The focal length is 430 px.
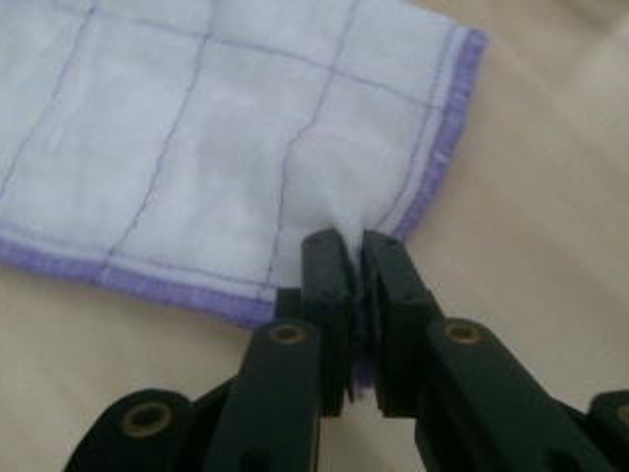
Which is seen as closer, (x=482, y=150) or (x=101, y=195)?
(x=101, y=195)

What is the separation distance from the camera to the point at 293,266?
10.8 centimetres

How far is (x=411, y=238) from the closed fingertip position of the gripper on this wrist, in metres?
0.027

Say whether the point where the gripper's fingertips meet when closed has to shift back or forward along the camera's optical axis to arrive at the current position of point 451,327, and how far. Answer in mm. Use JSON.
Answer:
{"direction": "back", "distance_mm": 41}

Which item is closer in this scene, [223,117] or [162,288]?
[162,288]

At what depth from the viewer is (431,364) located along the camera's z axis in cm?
6.7

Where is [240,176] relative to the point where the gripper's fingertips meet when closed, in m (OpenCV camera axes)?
(-0.028, -0.024, 0.009)

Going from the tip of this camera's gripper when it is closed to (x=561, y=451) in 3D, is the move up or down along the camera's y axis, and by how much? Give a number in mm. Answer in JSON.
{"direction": "down", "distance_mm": 17}

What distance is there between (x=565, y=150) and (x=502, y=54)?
0.145 feet

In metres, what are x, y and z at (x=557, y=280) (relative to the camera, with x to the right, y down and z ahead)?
(0.074, 0.014, 0.131)

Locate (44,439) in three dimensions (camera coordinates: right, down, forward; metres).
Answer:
(-0.073, 0.055, 0.114)

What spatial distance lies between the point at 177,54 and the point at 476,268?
0.121 meters

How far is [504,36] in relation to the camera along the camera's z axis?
164 mm

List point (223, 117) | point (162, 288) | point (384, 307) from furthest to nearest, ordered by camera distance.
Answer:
point (223, 117)
point (162, 288)
point (384, 307)

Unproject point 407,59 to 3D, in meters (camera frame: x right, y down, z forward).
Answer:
(0.032, -0.060, 0.146)

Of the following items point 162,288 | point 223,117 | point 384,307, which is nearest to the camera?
point 384,307

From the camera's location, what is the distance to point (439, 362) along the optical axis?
0.210 ft

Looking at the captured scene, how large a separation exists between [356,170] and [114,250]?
2.72 inches

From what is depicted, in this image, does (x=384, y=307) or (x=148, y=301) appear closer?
(x=384, y=307)

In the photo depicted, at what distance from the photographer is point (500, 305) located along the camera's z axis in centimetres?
12.8

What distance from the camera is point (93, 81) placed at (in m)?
0.137

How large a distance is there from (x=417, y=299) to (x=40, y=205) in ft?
0.339

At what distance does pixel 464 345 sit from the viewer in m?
0.067

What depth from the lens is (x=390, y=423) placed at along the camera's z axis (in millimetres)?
117

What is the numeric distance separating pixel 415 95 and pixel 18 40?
136mm

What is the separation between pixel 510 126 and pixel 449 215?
1.67 inches

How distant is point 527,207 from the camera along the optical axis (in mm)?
140
